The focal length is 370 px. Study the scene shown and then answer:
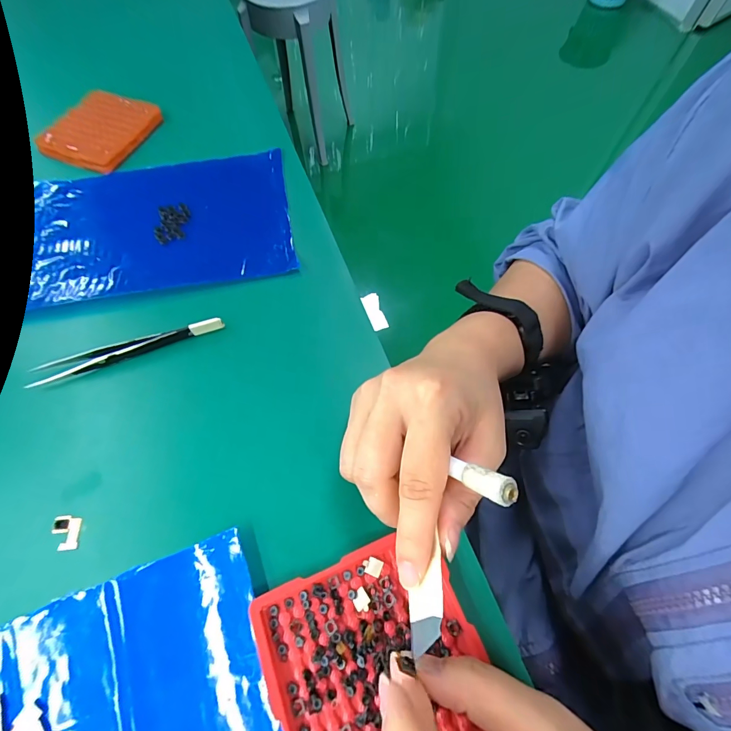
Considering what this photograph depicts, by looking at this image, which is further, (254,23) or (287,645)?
(254,23)

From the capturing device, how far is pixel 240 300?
279 mm

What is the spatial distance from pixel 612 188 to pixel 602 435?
0.534 ft

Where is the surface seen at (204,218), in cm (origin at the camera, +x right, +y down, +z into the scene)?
(-13.7, -12.5, 31.8)

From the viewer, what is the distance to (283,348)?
267 mm

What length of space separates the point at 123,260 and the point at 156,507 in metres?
0.195

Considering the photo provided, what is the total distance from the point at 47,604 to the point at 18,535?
0.043 meters

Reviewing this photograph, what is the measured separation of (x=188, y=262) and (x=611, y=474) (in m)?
0.316

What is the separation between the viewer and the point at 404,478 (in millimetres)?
158

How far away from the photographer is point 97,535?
0.210 meters

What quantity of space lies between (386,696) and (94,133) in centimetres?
48.5

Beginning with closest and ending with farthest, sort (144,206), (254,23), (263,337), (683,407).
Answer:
(683,407)
(263,337)
(144,206)
(254,23)

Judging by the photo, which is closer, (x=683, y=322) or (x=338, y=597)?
(x=683, y=322)

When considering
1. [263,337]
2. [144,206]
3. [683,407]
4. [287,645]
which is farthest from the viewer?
[144,206]

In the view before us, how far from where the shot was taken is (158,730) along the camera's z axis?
0.177 metres

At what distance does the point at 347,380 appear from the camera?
0.831ft

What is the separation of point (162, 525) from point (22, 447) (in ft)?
0.355

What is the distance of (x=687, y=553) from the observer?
0.162 metres

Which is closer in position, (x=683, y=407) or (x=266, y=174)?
(x=683, y=407)

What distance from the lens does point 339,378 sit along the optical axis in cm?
25.5

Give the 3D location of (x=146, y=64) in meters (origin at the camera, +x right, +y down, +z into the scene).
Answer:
(-0.264, -0.362, 0.450)

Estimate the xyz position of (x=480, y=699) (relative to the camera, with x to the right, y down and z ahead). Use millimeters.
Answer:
(42, 122, 136)

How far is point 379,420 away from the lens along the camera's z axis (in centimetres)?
17.2
